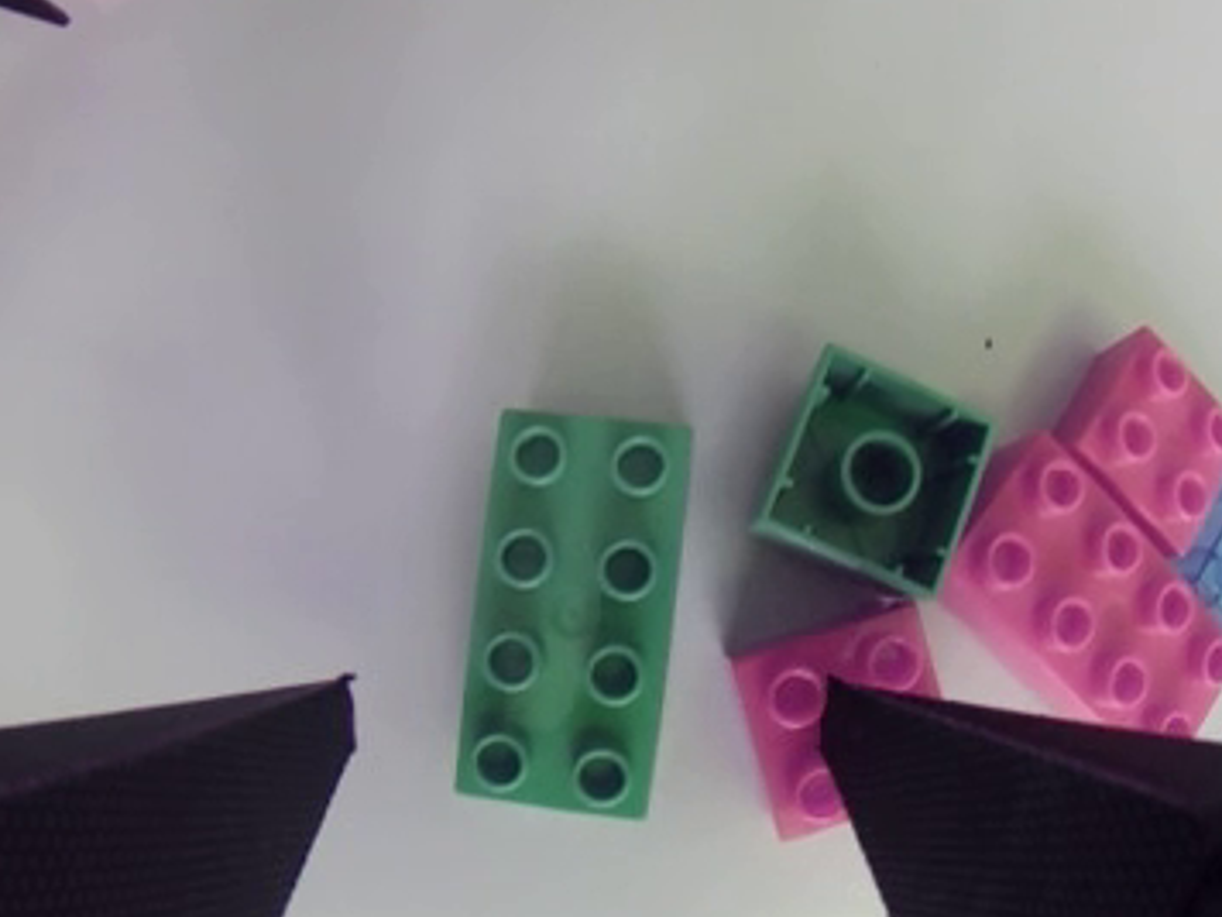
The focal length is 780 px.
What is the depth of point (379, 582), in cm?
14.4
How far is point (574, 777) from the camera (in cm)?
11.4
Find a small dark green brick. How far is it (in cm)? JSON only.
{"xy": [870, 475], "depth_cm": 12.3}
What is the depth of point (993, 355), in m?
0.139
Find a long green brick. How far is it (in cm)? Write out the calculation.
Location: (578, 613)
Opposite edges: (551, 808), (595, 415)
Apparent size = sqrt((595 - 551)^2 + (808 - 415)^2) = 395 px
Physical size ≈ 6.3 cm
Depth = focal length * physical size / apparent size = 780 * 6.3 / 395 = 12.4 cm
